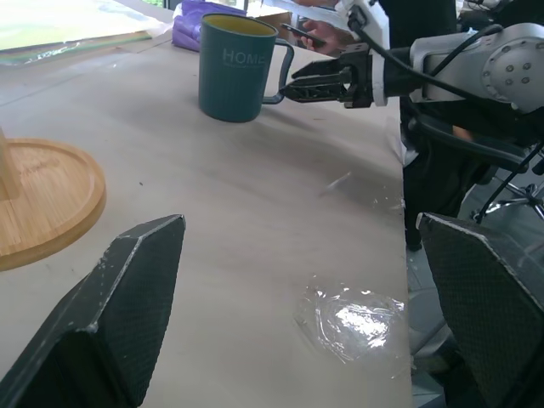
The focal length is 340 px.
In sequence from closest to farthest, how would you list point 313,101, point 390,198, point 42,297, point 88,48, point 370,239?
point 42,297 → point 370,239 → point 390,198 → point 313,101 → point 88,48

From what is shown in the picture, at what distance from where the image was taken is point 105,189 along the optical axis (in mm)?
238

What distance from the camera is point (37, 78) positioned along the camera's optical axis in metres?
0.351

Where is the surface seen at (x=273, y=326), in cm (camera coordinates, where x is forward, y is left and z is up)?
(19.0, -0.1, -6.9)

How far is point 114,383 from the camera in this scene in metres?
0.061

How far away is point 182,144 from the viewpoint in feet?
1.014

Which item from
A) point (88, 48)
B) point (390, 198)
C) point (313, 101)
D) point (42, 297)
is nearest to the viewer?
point (42, 297)

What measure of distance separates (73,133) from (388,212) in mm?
282

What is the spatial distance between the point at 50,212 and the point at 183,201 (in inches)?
3.33

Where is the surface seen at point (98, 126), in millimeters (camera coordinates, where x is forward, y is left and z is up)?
(304, 159, 73)

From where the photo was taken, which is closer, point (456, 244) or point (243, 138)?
point (456, 244)

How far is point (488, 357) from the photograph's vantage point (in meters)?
0.069

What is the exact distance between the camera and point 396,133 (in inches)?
16.63

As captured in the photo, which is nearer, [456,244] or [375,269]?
[456,244]

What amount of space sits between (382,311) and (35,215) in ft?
0.735

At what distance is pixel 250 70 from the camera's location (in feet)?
1.066

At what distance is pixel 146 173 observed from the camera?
26.8 cm

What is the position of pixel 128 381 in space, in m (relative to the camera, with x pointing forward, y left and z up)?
(0.064, 0.027, -0.034)

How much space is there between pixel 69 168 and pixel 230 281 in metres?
0.147

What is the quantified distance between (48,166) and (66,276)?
9.7 centimetres

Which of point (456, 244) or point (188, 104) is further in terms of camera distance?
point (188, 104)

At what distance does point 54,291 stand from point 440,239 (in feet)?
0.620

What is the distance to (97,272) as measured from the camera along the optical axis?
0.212 ft
